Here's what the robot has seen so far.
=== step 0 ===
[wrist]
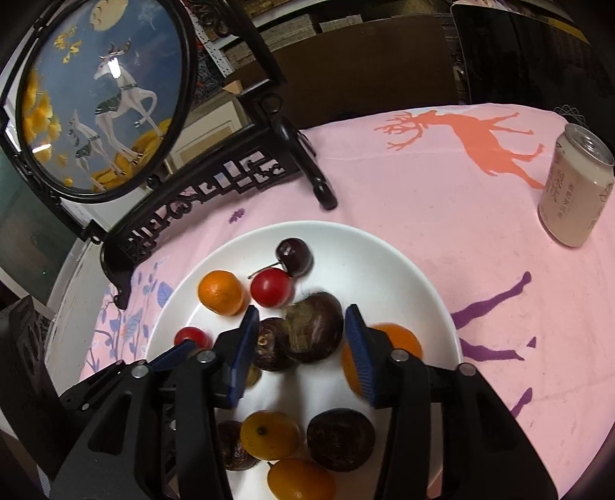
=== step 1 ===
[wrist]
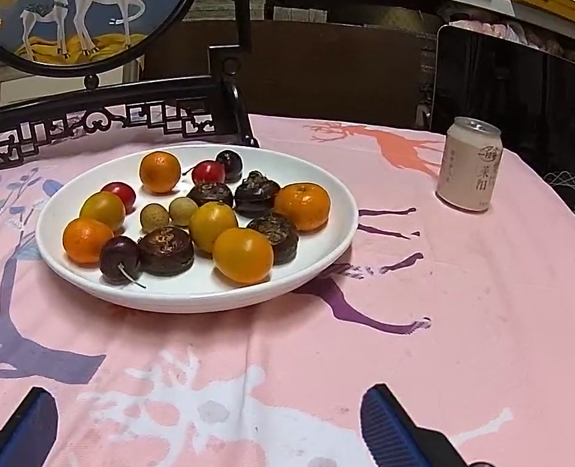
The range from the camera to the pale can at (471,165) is 15 inches.
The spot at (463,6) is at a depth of 40 inches.
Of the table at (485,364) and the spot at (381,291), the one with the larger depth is the spot at (381,291).
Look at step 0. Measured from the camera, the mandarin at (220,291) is 7 inches away.
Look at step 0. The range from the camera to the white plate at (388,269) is 6 inches.
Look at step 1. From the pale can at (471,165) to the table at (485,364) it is 9 inches.
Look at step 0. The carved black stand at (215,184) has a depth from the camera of 11 inches.
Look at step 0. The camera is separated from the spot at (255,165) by 11 inches.
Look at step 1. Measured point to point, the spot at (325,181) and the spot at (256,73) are 35 inches apart.
